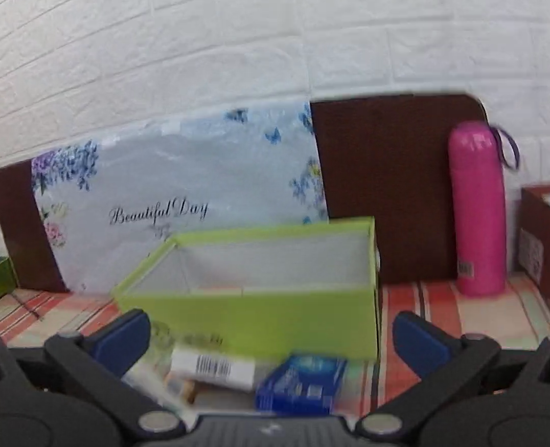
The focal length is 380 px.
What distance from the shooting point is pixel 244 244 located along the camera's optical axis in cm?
50.5

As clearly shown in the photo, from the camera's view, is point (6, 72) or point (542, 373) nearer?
point (542, 373)

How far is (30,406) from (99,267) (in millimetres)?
599

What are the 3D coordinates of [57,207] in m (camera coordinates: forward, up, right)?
(0.568, 0.026, -0.367)

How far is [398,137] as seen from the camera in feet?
1.404

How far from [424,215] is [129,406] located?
446 millimetres

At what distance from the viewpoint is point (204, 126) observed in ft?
1.557

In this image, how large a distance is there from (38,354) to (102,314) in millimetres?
504

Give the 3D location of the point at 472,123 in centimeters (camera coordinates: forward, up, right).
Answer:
(37.5, 11.2, 22.1)

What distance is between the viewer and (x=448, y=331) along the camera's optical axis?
0.358 metres

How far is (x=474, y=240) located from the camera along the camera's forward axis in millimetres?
390

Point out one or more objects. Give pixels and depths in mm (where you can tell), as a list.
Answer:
- lime-green box (263, 292)
- blue packet (302, 382): 285 mm
- white barcode box (212, 367): 259 mm

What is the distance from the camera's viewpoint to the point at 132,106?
0.510 metres

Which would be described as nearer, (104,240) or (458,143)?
(458,143)

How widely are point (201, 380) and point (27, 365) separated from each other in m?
0.208

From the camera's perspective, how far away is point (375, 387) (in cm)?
31.9

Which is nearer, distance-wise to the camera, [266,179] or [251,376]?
[251,376]

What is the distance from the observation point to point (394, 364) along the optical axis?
33.9 centimetres
